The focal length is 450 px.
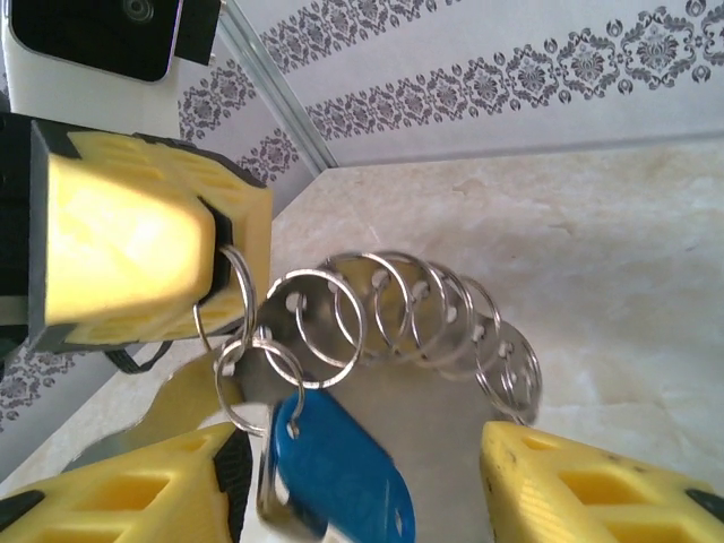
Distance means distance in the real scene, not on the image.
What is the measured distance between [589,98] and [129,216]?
488 mm

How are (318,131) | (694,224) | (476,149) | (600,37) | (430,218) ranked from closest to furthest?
1. (694,224)
2. (600,37)
3. (430,218)
4. (476,149)
5. (318,131)

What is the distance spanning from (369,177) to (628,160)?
367 millimetres

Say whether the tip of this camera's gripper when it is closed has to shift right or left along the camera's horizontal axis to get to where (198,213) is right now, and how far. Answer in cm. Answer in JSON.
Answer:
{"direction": "left", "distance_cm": 3.2}

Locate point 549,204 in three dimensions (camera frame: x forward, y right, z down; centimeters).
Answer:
(42.0, 17.7, -6.8)

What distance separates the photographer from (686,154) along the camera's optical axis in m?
0.38

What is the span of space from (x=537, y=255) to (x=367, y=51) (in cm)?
38.9

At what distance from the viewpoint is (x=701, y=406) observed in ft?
0.77

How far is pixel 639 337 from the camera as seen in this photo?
279 millimetres

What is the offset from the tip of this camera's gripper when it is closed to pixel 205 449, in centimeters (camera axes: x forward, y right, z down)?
(-1.6, -2.8, -0.5)

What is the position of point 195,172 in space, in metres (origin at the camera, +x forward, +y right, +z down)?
(0.113, -0.043, -0.026)

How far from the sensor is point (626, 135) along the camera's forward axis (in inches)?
17.68

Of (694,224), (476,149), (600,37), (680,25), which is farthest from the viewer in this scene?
(476,149)

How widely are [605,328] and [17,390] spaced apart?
2.397ft

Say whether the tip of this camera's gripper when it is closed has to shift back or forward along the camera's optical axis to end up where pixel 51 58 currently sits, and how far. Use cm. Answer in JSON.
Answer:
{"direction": "forward", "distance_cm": 3.2}

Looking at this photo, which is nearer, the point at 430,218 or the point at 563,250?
the point at 563,250

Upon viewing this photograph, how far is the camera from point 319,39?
64.1 cm

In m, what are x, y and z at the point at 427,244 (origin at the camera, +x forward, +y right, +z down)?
(0.474, 0.069, -0.033)

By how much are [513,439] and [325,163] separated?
0.81 metres

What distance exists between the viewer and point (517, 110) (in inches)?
20.26

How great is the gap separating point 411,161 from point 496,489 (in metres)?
0.67

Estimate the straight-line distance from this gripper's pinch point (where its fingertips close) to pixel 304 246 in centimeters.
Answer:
54.8

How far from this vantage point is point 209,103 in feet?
2.38

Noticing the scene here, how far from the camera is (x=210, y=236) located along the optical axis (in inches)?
3.36

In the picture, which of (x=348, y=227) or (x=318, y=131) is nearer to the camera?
(x=348, y=227)

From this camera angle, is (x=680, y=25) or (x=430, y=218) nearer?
(x=680, y=25)

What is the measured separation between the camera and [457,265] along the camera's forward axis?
16.74 inches
